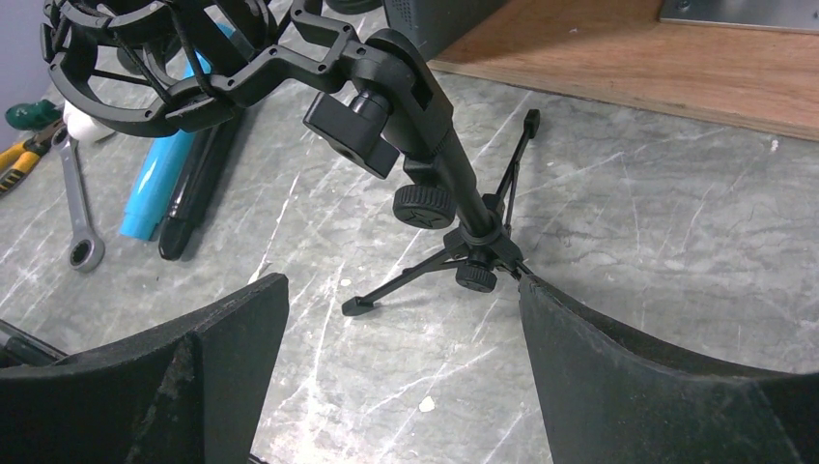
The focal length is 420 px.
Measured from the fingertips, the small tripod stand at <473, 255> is 8.2 cm away.
